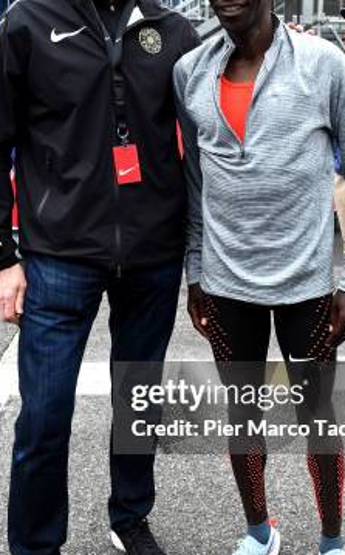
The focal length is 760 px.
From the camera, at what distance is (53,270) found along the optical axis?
2201 millimetres

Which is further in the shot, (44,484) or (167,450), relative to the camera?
(167,450)

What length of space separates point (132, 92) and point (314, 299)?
0.79 m

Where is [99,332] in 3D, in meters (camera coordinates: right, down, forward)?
(-0.48, 0.36, 5.10)

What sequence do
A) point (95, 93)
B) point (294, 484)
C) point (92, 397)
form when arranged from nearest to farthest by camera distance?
point (95, 93), point (294, 484), point (92, 397)

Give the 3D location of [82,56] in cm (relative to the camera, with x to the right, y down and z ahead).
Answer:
(-25, -61, 209)

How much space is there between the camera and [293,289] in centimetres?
215

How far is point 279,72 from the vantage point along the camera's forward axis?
2056mm

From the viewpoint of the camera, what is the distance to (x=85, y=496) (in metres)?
3.07

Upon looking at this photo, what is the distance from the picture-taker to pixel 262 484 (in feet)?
8.25

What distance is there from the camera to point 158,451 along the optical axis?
3407 millimetres

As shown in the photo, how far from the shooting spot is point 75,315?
2.26 metres

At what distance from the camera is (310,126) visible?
81.2 inches

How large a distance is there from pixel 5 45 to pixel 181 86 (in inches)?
19.8

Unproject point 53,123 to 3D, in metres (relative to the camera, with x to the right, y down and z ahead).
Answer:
(-0.33, -0.43, 2.14)

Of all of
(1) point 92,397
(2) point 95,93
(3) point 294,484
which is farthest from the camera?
(1) point 92,397

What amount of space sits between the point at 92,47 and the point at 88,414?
2150mm

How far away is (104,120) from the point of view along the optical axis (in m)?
2.14

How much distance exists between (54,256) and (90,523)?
1.20m

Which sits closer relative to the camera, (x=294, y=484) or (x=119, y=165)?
(x=119, y=165)

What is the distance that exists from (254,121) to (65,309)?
0.76 metres

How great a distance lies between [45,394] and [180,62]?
3.39 ft

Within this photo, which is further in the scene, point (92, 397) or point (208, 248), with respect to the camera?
point (92, 397)
